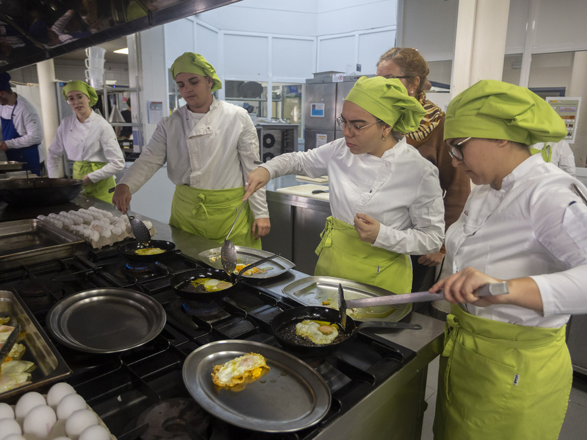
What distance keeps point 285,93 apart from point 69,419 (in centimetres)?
874

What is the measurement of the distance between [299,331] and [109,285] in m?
0.69

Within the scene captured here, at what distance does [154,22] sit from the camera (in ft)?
5.72

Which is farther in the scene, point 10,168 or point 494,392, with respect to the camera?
point 10,168

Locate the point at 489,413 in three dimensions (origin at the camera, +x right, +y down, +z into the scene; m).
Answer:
(0.56, 0.55, 1.18)

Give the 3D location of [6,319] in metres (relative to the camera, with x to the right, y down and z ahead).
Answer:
(-0.80, 0.28, 1.12)

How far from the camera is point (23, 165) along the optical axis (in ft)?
14.0

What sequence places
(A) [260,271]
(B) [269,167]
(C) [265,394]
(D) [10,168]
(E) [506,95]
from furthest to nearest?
(D) [10,168]
(B) [269,167]
(A) [260,271]
(E) [506,95]
(C) [265,394]

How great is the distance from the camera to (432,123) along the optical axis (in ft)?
7.05

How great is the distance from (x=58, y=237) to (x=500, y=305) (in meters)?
1.74

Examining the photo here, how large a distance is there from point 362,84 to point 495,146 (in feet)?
1.96

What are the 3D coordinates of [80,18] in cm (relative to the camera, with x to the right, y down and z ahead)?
(-90, -85, 170)

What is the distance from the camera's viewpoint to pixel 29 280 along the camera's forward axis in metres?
1.39

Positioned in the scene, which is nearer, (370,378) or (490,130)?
(370,378)

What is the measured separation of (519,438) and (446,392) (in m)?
0.22

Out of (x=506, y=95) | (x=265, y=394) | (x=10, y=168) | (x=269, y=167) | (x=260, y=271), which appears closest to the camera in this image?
(x=265, y=394)

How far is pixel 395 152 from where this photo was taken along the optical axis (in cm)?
166

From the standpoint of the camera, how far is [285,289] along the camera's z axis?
1.39 meters

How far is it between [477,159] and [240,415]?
2.99ft

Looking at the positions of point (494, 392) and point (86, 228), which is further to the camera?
point (86, 228)

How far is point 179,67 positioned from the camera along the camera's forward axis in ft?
7.16

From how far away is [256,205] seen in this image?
92.7 inches

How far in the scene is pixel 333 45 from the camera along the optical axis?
883 centimetres
